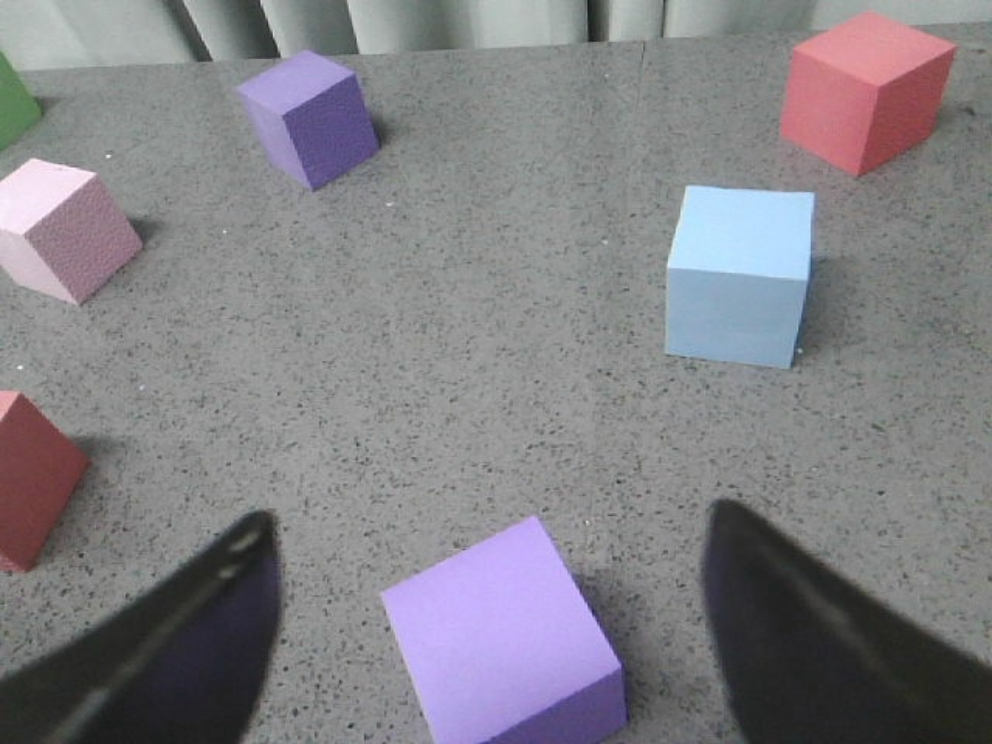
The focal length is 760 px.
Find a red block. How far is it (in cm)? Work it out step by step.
Location: (865, 81)
Opposite edges: (791, 72), (935, 114)
Size in pixels = √((935 - 791)² + (114 - 72)²) = 150 px
Physical size ≈ 8.7 cm
Distance from the camera = focal length × physical size / size in pixels = 760 × 8.7 / 150 = 44.1 cm
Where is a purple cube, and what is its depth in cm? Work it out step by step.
Location: (512, 659)
Opposite edges: (420, 701), (592, 615)
Size in pixels = √((592 - 420)² + (701 - 615)²) = 192 px
Physical size ≈ 6.0 cm
Distance from the camera = focal length × physical size / size in pixels = 760 × 6.0 / 192 = 23.8 cm
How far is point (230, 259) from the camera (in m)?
0.491
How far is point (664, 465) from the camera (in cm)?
34.5
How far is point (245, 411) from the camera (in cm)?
40.5
